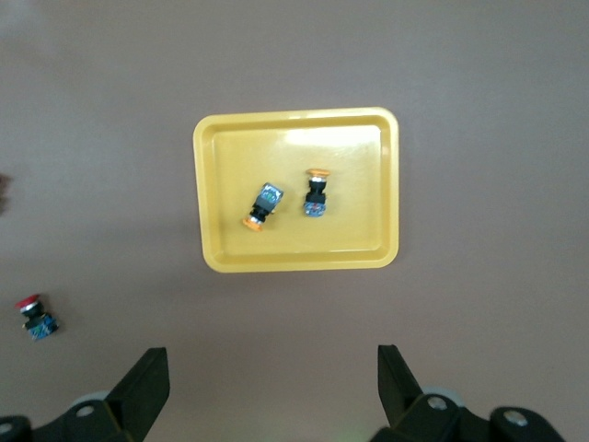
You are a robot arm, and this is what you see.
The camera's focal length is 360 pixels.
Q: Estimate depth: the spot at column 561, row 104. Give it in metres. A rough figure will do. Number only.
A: 0.57
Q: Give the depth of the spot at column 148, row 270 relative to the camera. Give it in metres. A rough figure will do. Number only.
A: 0.65
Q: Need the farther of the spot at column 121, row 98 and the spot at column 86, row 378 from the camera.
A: spot at column 86, row 378
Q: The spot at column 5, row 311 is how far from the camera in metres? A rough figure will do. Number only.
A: 0.68
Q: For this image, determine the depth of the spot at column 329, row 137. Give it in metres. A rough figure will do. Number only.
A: 0.60
